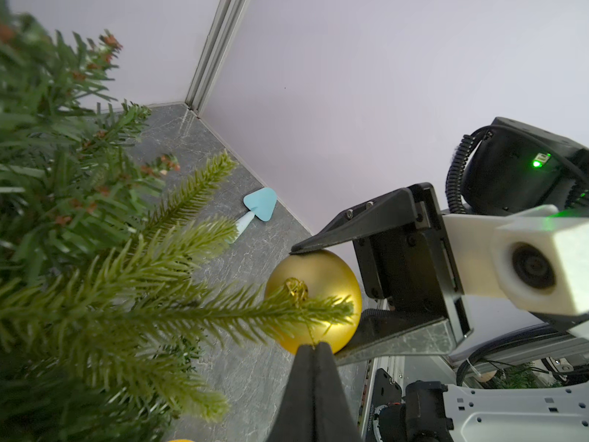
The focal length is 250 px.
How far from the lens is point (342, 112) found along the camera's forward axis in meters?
0.537

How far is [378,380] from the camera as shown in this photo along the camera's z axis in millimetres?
502

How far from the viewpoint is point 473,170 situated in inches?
6.57

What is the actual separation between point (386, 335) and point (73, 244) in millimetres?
143

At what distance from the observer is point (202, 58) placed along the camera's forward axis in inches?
23.63

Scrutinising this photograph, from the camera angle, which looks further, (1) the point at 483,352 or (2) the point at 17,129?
(1) the point at 483,352

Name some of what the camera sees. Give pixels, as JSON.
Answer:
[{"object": "branch", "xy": [257, 309]}]

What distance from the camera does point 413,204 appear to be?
0.478 ft

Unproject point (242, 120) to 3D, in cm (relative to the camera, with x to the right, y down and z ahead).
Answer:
(-13.1, -24.4, 64.5)

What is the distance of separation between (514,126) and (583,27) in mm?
435

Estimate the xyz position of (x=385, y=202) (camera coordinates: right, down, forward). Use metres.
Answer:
(0.054, -0.011, 0.143)

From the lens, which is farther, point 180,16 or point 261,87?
point 261,87

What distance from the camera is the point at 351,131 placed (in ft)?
1.787

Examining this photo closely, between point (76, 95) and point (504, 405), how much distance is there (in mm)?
509

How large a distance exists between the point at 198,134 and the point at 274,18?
291mm

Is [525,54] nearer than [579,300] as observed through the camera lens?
No

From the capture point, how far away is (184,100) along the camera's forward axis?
2.177 ft

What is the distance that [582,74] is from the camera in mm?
373
